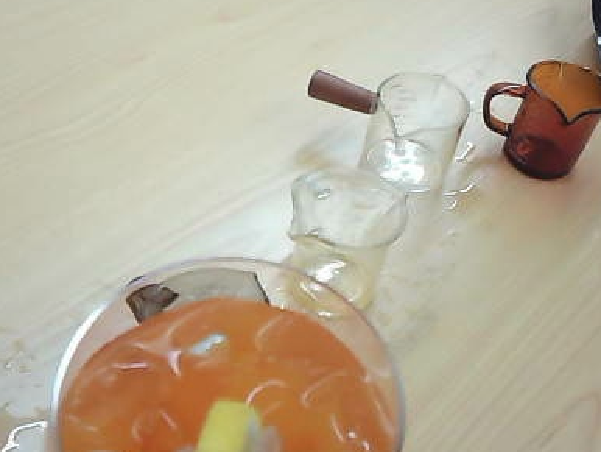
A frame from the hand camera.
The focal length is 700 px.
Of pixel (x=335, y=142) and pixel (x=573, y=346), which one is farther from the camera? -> Pixel (x=335, y=142), I'd say.
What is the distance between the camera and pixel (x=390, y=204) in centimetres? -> It's 41.4 centimetres away.
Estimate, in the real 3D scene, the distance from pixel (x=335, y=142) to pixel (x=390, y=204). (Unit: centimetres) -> Close to 10.0 centimetres.
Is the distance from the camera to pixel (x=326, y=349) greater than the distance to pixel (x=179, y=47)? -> no
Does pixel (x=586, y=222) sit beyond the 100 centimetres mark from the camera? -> no
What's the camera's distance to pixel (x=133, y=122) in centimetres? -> 48.5 centimetres.
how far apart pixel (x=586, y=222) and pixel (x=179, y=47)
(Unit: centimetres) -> That's roughly 32.5 centimetres.
